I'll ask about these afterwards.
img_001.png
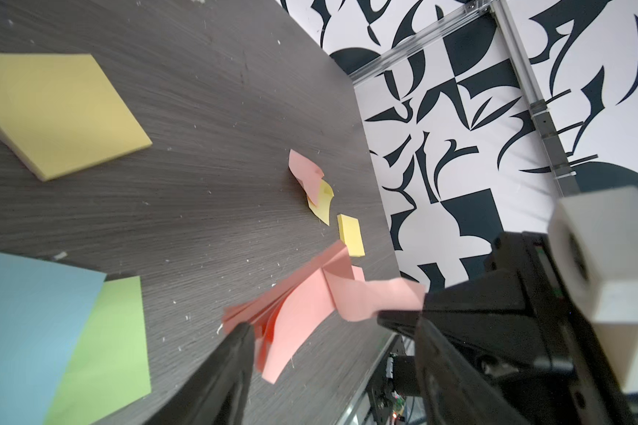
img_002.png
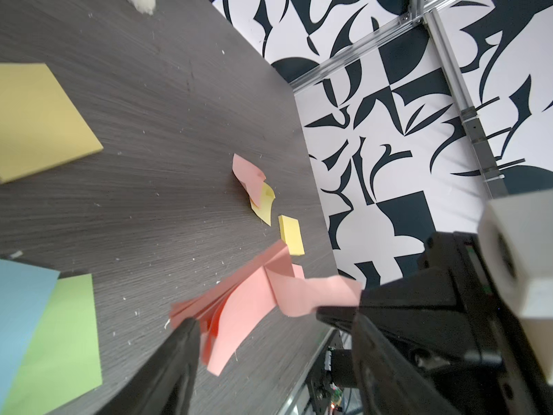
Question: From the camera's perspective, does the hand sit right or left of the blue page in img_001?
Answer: right

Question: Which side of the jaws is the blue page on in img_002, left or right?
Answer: left

